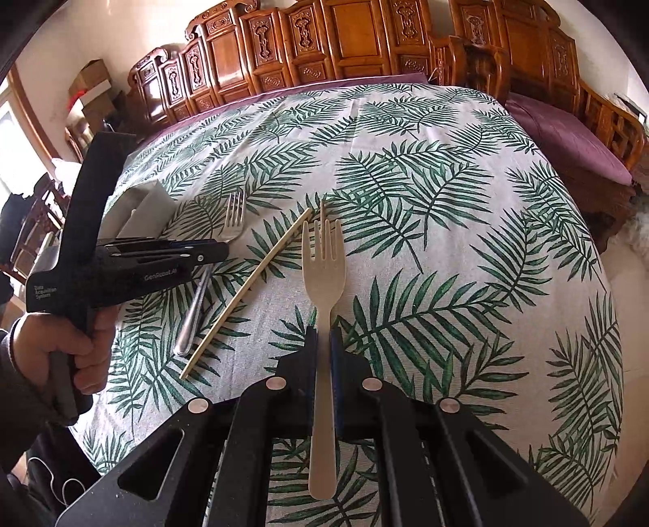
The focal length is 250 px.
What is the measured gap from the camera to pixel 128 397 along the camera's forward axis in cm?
16.5

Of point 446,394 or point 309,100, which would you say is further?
point 309,100

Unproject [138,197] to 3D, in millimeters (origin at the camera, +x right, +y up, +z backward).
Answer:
(-307, 127, -319)

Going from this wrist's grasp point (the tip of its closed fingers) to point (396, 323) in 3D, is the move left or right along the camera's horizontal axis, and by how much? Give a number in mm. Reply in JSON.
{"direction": "right", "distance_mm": 49}

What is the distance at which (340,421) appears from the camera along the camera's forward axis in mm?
67

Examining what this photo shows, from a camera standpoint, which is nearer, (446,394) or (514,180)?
(446,394)

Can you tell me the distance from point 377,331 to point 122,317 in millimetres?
281

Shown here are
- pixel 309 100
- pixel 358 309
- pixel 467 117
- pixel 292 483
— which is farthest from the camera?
pixel 309 100

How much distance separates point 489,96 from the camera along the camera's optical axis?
14.32 inches

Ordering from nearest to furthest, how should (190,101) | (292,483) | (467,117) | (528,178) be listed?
(292,483)
(528,178)
(467,117)
(190,101)

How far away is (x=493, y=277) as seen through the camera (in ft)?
0.53

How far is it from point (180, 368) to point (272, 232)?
0.15m

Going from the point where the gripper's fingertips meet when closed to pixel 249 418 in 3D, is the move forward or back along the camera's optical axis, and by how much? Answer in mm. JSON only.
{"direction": "back", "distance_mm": 68}

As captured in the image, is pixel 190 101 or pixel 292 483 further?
pixel 190 101

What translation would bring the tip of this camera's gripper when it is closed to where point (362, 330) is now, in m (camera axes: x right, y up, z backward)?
(0.025, -0.002, -0.036)

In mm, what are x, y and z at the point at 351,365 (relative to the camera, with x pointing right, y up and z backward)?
(11, -35, -92)

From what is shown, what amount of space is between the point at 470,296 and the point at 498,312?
1.01 inches

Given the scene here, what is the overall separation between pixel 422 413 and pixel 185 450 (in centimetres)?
7.1

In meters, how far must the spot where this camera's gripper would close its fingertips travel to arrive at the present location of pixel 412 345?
0.06

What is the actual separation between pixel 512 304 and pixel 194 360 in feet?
0.83

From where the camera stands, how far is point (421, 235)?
0.20 meters

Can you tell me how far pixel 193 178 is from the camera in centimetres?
35.5

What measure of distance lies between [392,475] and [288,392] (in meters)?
0.04

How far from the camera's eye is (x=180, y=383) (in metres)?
0.17

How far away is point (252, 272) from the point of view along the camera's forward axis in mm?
214

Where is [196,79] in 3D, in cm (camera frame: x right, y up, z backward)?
(-77.0, 118.0, -102.0)

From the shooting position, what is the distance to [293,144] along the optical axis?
33.1 centimetres
